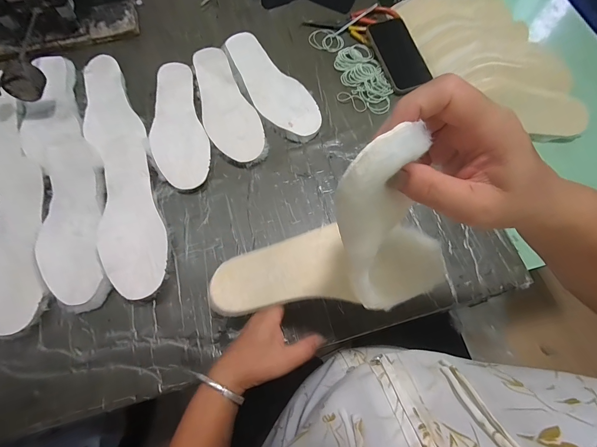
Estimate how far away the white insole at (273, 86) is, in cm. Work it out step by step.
Edges: (225, 42), (316, 134)
Physical size ≈ 24.1 cm
Apparent size = √((316 − 225)² + (134 − 42)²) = 129 px
Focal length ≈ 290 px
Depth = focal length × physical size / apparent size = 290 × 24.1 / 129 = 54.2 cm
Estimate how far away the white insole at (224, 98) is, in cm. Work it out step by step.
Edges: (194, 52), (254, 160)
Physical size ≈ 22.4 cm
Apparent size = √((254 − 194)² + (160 − 52)²) = 124 px
Depth = focal length × physical size / apparent size = 290 × 22.4 / 124 = 52.4 cm
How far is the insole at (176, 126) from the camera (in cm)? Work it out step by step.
Edges: (161, 66), (191, 189)
Physical size ≈ 22.3 cm
Apparent size = √((191 − 161)² + (189 − 66)²) = 127 px
Depth = focal length × physical size / apparent size = 290 × 22.3 / 127 = 50.9 cm
